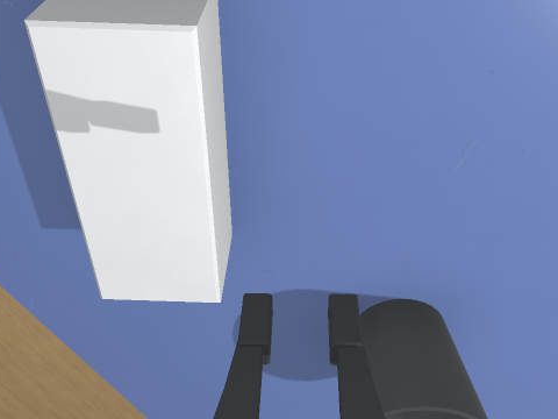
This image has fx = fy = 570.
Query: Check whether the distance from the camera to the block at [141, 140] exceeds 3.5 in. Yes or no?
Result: yes
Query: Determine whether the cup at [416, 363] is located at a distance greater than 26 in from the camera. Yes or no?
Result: no
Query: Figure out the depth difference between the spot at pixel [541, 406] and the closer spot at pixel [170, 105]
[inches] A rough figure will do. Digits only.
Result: 8
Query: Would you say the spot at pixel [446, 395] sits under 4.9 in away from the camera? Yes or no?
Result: no
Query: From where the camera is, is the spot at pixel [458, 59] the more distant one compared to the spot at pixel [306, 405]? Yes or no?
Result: no
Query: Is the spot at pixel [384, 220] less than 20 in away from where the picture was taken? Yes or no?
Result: yes
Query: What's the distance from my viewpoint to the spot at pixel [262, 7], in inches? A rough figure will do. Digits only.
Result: 9
